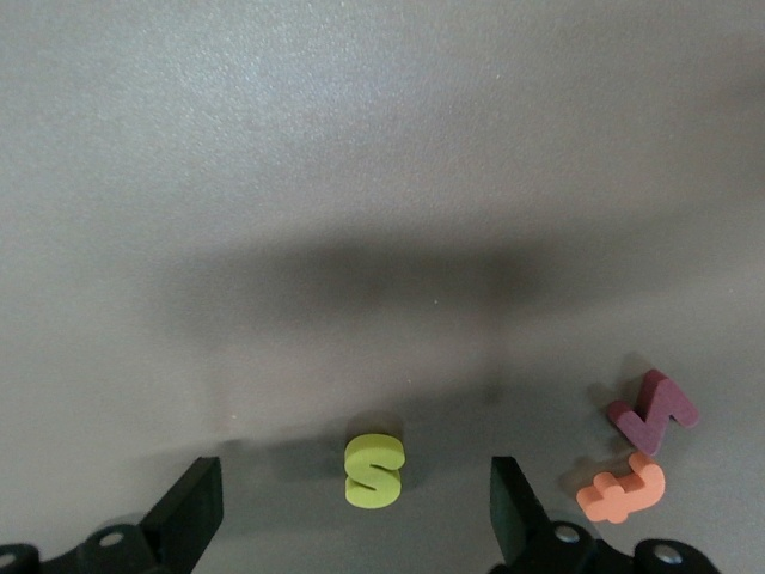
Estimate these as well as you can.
**Would the maroon letter located at <650, 413> need to move right or left in this photo to end up aligned with the gripper? Return JSON.**
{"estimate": "left"}

**Do your fingertips sit left of the orange letter located at <622, 490>? Return JSON.**
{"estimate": true}

